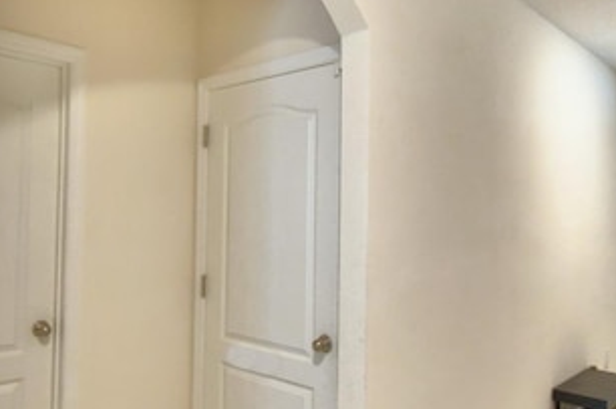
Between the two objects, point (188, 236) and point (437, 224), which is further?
point (188, 236)

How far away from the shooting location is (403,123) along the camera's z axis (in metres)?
2.12

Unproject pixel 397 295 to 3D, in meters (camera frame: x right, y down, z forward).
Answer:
(0.31, 0.32, 2.09)

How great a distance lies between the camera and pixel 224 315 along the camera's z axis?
2.65 m

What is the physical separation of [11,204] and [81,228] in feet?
0.94

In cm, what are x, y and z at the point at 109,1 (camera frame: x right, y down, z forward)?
(-86, -87, 244)

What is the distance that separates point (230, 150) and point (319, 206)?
0.58 meters

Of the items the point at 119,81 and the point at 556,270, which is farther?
the point at 556,270

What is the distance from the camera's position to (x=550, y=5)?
308 cm

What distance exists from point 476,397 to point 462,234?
0.72 m

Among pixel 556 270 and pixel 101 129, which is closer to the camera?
pixel 101 129

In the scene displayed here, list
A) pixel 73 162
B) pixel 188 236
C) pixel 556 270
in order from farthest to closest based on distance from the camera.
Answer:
1. pixel 556 270
2. pixel 188 236
3. pixel 73 162

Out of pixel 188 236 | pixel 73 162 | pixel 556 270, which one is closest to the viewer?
pixel 73 162

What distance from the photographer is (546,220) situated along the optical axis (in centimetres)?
324

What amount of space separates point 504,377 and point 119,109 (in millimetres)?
2161

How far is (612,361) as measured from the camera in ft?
14.1

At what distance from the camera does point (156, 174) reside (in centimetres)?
262

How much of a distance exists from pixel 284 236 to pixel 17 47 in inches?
50.4

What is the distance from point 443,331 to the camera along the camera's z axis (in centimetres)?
236

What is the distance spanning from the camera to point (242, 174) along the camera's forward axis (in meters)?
2.60

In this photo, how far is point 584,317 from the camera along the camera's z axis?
377 cm

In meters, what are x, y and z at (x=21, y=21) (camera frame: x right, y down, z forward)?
(-1.11, -0.70, 2.16)

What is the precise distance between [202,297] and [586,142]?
263cm
